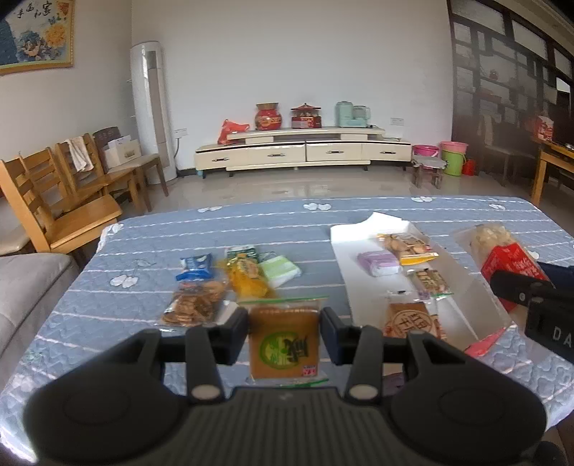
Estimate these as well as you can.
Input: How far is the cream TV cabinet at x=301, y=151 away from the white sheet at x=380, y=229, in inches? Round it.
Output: 85 in
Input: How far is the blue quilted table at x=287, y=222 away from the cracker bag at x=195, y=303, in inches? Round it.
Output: 11 in
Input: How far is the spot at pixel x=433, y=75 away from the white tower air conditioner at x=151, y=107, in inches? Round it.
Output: 113 in
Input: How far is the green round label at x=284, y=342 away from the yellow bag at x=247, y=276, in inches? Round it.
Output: 8 in
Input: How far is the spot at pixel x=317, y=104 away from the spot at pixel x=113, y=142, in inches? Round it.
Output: 75 in
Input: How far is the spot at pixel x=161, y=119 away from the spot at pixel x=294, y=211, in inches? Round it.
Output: 94 in
